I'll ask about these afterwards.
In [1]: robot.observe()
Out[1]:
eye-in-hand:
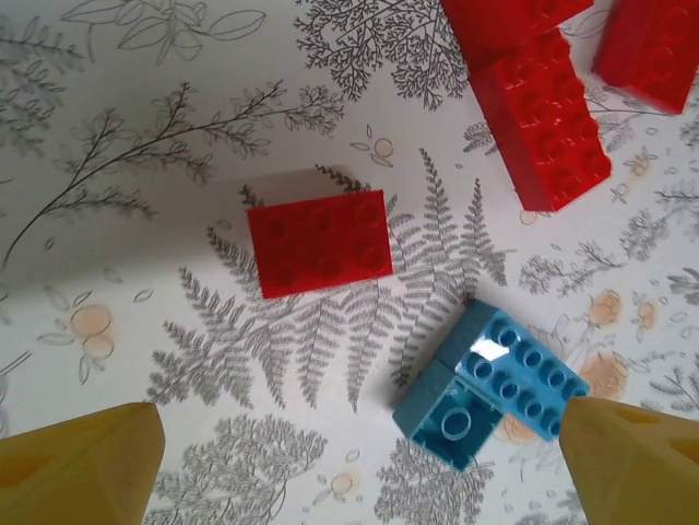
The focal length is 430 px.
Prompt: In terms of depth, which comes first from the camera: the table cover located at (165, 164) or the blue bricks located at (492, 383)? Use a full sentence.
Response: Between the table cover located at (165, 164) and the blue bricks located at (492, 383), the one closer to the camera is the table cover.

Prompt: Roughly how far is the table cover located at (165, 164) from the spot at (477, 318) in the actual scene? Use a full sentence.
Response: From the table cover located at (165, 164) to the spot at (477, 318) it is 134 mm.

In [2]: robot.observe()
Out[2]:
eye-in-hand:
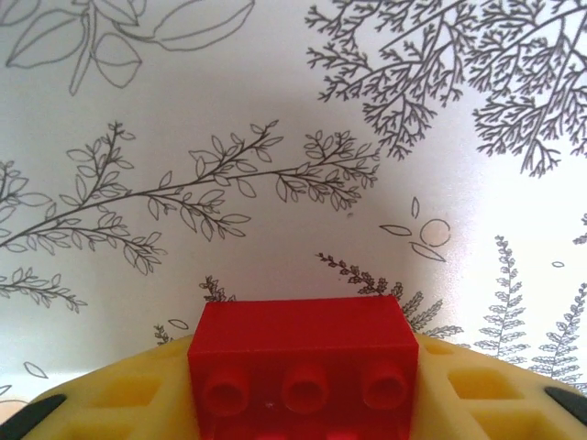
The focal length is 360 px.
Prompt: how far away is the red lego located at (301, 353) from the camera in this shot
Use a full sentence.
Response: The red lego located at (301, 353) sits 74 mm from the camera.

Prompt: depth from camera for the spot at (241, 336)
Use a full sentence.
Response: The spot at (241, 336) lies at roughly 78 mm from the camera.

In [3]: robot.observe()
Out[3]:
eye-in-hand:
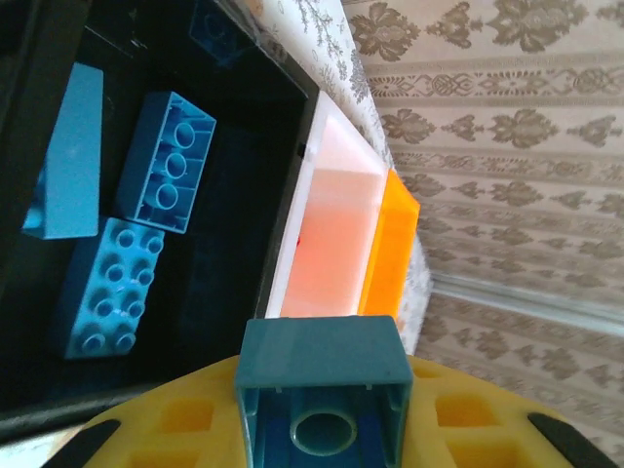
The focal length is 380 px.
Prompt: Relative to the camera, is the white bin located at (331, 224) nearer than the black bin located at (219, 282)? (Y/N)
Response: N

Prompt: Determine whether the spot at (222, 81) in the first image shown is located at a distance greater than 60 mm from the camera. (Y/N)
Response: Y

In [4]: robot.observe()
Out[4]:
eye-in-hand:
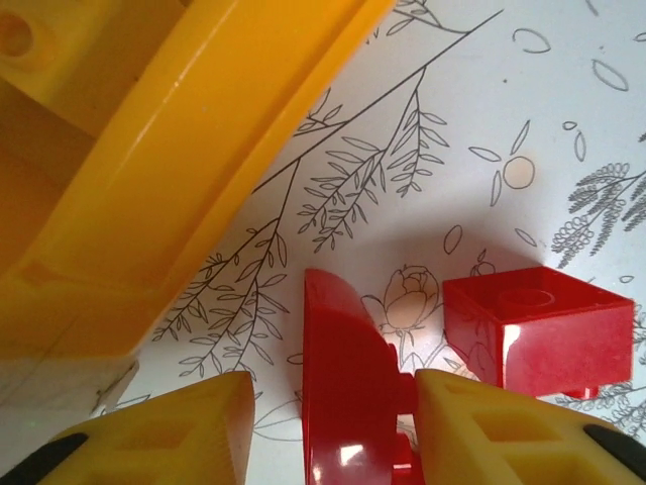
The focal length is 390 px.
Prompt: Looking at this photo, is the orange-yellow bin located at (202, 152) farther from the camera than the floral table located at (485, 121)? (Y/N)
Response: N

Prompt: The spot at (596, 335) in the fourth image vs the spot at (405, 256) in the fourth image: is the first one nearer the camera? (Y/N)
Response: Y

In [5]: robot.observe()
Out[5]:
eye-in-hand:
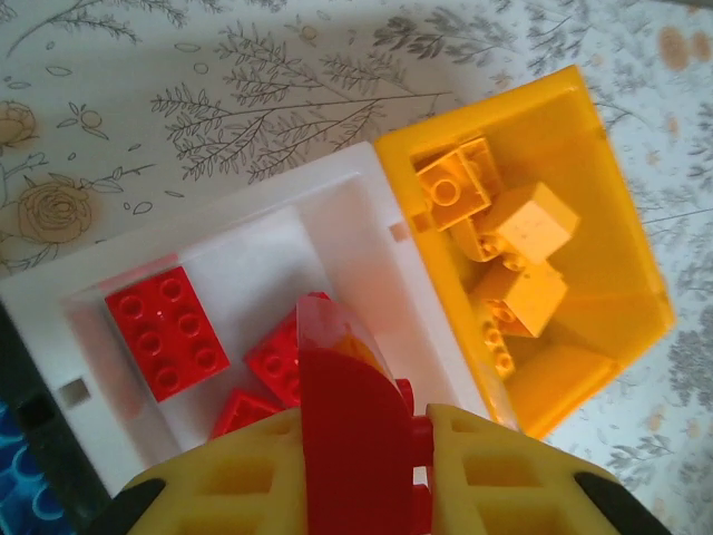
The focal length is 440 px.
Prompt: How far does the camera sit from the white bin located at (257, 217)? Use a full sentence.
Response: From where the picture was taken, the white bin located at (257, 217) is about 147 mm away.

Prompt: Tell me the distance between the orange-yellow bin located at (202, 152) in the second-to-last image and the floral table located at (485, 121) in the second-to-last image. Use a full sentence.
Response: As the crow flies, the orange-yellow bin located at (202, 152) in the second-to-last image to the floral table located at (485, 121) in the second-to-last image is 78 mm.

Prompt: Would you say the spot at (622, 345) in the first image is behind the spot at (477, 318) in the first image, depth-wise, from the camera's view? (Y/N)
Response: Y

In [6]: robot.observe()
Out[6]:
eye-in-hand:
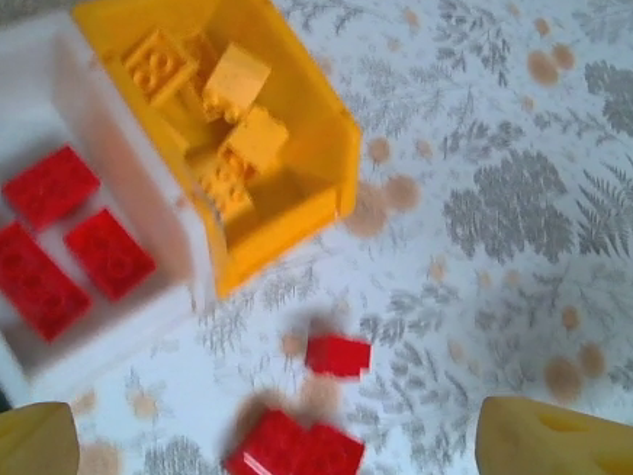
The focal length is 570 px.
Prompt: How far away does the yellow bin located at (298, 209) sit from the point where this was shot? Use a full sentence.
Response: From where the picture was taken, the yellow bin located at (298, 209) is about 361 mm away.

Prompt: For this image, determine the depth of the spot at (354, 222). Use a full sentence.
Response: The image puts the spot at (354, 222) at a depth of 432 mm.

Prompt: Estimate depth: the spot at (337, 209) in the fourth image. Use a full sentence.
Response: The range from the camera to the spot at (337, 209) in the fourth image is 106 mm.

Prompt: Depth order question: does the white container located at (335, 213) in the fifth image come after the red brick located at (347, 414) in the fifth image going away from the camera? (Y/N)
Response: Y

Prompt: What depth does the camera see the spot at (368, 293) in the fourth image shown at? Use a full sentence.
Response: The spot at (368, 293) in the fourth image shown appears at a camera distance of 111 mm.

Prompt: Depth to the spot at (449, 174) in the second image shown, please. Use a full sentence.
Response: The z-distance from the camera to the spot at (449, 174) in the second image shown is 80 mm.

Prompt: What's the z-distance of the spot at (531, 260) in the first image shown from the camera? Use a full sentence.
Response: The camera's distance to the spot at (531, 260) in the first image shown comes out to 193 mm.

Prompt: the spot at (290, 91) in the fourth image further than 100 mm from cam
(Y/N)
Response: N

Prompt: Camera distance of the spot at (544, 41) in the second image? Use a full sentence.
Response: Looking through the camera, the spot at (544, 41) in the second image is about 71 mm away.

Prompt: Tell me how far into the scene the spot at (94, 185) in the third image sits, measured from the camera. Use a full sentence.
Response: The depth of the spot at (94, 185) in the third image is 144 mm.

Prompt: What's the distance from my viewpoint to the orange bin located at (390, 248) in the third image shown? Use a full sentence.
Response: The camera is separated from the orange bin located at (390, 248) in the third image shown by 407 mm.

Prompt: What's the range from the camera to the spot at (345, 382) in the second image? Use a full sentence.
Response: From the lens, the spot at (345, 382) in the second image is about 76 mm away.

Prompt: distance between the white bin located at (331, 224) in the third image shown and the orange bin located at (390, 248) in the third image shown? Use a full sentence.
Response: Taking depth into account, the white bin located at (331, 224) in the third image shown and the orange bin located at (390, 248) in the third image shown are 123 mm apart.

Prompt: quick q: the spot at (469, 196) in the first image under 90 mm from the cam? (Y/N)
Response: N

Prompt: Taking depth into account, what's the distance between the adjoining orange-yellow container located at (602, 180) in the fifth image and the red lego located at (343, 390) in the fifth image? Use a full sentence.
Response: The estimated distance from the red lego located at (343, 390) in the fifth image to the adjoining orange-yellow container located at (602, 180) in the fifth image is 195 mm.

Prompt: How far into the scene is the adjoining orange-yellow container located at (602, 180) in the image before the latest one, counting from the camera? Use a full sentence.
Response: The distance from the camera to the adjoining orange-yellow container located at (602, 180) in the image before the latest one is 211 mm.

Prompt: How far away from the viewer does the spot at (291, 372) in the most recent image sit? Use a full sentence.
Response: The camera's distance to the spot at (291, 372) in the most recent image comes out to 378 mm.

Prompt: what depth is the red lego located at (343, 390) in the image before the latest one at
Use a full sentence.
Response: Looking through the camera, the red lego located at (343, 390) in the image before the latest one is about 71 mm away.

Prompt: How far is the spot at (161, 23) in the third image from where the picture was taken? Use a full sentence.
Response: The image puts the spot at (161, 23) in the third image at a depth of 145 mm.

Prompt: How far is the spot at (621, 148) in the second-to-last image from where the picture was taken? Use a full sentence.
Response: The spot at (621, 148) in the second-to-last image lies at roughly 328 mm from the camera.

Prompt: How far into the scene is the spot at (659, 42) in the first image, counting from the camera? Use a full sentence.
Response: Relative to the camera, the spot at (659, 42) in the first image sits at a depth of 166 mm.

